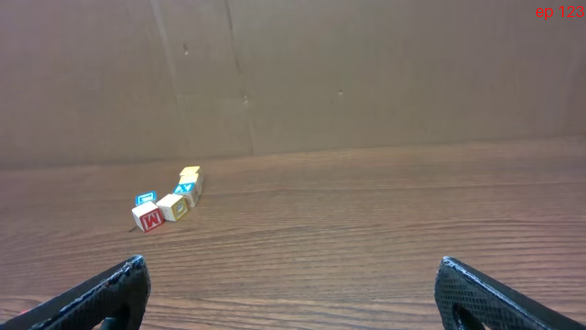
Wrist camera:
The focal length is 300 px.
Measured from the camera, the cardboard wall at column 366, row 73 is 0.555 m away.
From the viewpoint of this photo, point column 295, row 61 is 0.561 m away.
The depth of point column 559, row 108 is 0.539 m.
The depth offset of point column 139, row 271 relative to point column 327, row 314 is -0.194 m.
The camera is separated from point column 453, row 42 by 0.514 m.
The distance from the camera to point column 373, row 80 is 0.558 m.
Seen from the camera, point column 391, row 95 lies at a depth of 0.566 m.
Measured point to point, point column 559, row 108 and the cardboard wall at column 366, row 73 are 0.358 m apart.
